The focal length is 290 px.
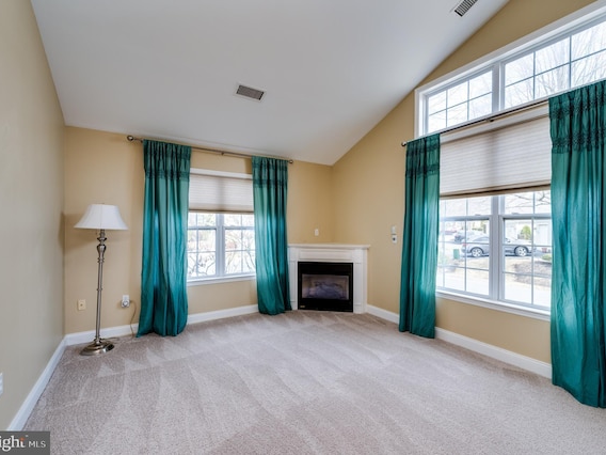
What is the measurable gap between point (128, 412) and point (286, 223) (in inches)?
117

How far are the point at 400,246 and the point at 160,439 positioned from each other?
125 inches

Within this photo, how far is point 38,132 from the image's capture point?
2.36 meters

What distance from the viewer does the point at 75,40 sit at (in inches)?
97.3

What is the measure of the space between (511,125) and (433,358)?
242cm

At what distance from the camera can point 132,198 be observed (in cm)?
363

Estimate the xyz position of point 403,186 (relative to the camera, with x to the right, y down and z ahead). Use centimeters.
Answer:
(135, -54, 374)

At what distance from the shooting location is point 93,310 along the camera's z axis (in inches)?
135

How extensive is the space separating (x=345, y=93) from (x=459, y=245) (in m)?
2.26

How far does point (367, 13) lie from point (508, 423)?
3.40 m

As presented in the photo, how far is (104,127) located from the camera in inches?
136

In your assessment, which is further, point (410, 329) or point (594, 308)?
point (410, 329)

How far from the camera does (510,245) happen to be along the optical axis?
275 centimetres

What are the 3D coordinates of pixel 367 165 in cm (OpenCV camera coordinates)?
(101, -96, 438)

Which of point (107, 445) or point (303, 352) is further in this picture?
point (303, 352)

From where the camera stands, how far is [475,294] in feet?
10.0

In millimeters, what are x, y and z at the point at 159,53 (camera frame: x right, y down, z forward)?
(-1297, -1578, 2689)

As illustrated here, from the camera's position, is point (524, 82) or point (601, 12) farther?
point (524, 82)

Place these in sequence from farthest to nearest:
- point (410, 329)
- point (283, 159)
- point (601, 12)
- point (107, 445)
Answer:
point (283, 159)
point (410, 329)
point (601, 12)
point (107, 445)

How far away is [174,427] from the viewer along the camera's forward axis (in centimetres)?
192

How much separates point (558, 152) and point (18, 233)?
159 inches

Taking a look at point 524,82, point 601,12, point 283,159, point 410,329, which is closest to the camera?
point 601,12

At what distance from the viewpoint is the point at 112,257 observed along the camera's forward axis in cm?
351
